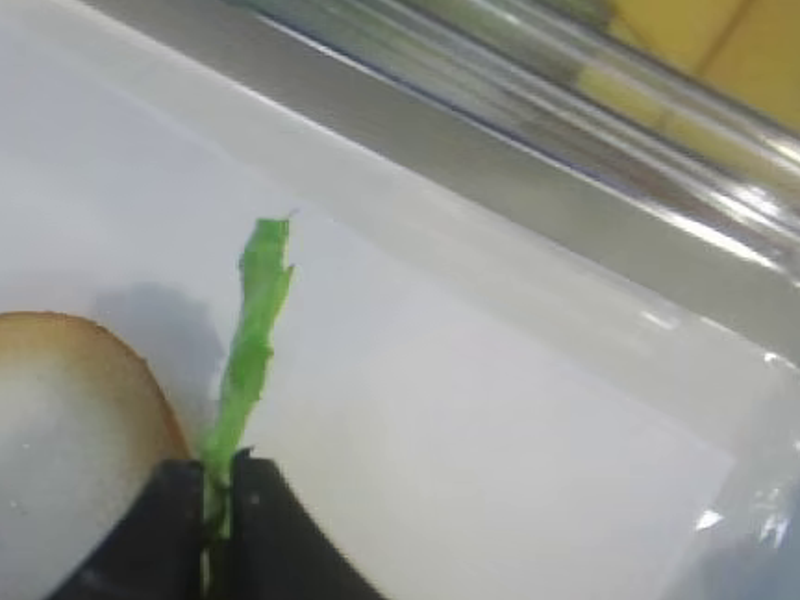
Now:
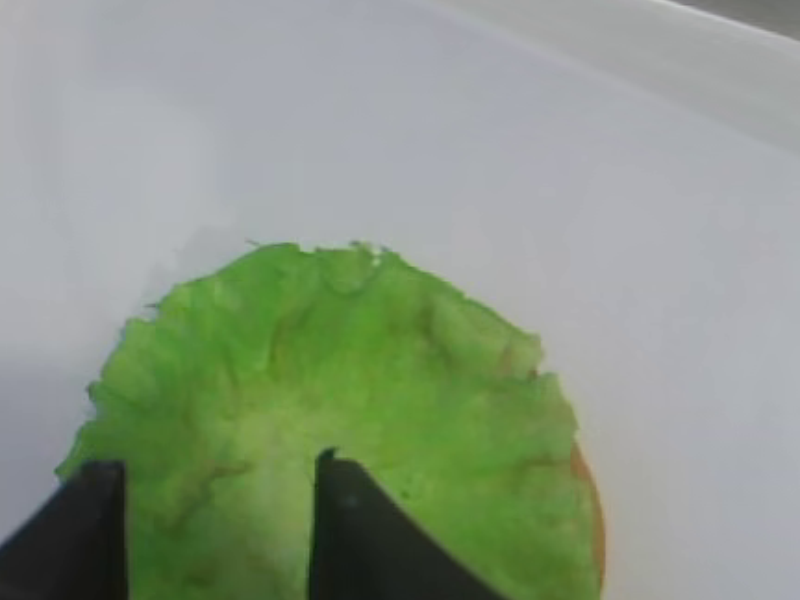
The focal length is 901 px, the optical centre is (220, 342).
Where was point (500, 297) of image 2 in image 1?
[144, 334]
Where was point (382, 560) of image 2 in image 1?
on the gripper
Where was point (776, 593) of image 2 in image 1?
hidden
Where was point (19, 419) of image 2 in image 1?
out of view
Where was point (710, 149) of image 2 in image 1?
[310, 229]
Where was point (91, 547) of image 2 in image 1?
on the gripper
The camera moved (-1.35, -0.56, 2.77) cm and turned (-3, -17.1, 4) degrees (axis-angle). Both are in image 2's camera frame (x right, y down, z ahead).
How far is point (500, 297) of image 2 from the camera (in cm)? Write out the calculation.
In image 1: (144, 334)
Lens distortion: small
Without the rotation = (144, 334) rotated by (3, 17.1, -4) degrees = (414, 282)
Shift in x = 414 - 500 = -86 px
Pixels from centre = 414 - 220 = 194 px
Depth = (focal length × move right - pixels from centre × move ahead) / shift = (901 × (-1.35) - 194 × 2.77) / (-86) = (-1216.35 - 537.38) / (-86) = -1753.73 / (-86) = 20.4 cm
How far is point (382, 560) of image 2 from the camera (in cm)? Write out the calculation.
In image 1: it moves with the camera, so can't triangulate
Depth by eye ≈ 8.9 cm
